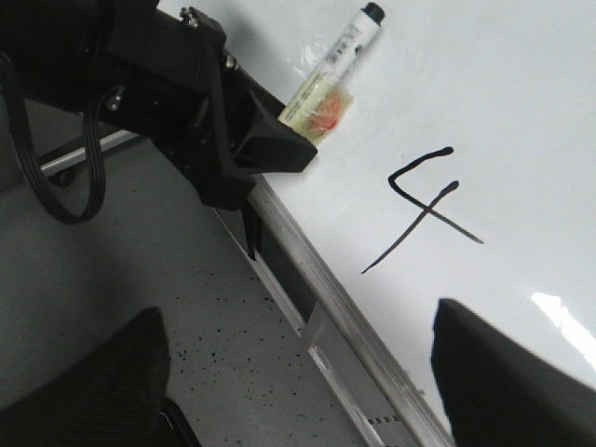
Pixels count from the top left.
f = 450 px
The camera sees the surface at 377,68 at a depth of 285 mm.
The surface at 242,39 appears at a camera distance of 340 mm.
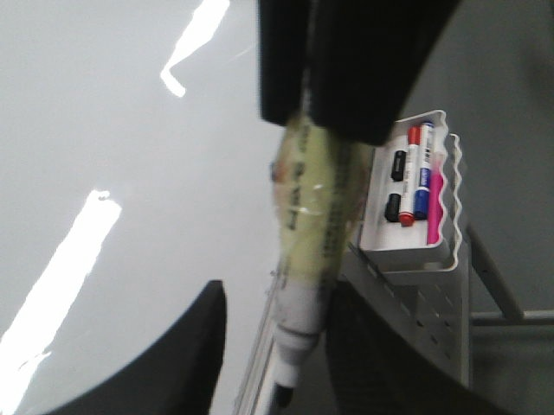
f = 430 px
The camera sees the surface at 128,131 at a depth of 336 mm.
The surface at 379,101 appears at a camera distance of 102 mm.
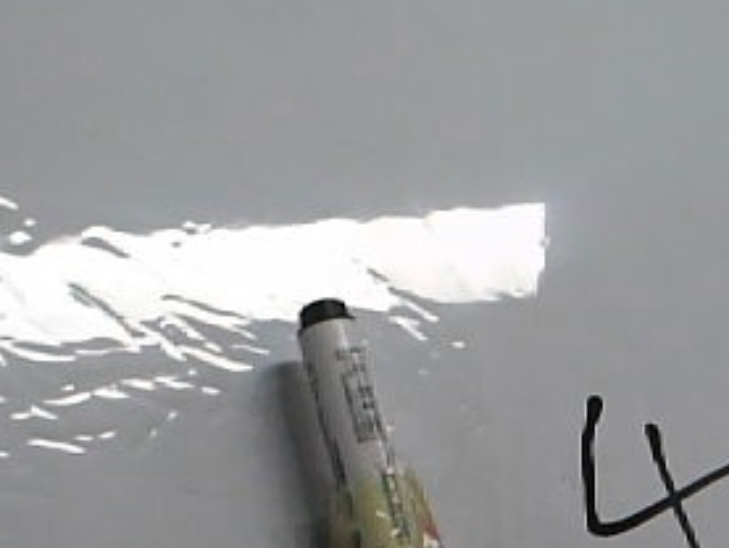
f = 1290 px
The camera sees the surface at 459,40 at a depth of 415 mm.
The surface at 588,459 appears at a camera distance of 368 mm.
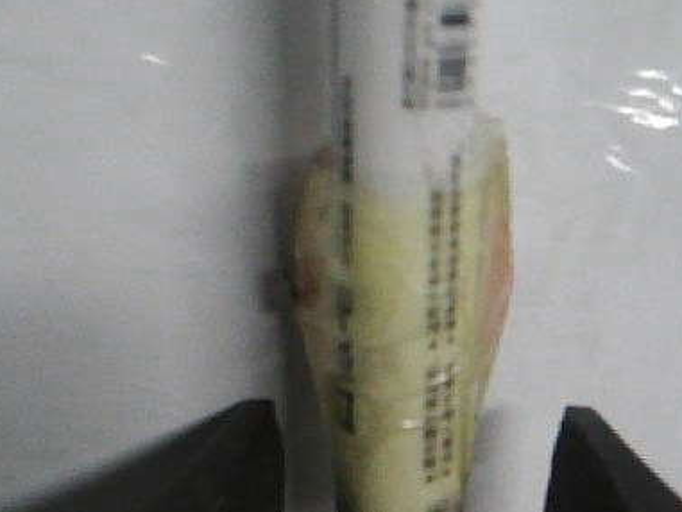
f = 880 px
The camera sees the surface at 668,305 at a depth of 142 mm.
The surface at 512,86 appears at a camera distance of 121 mm.
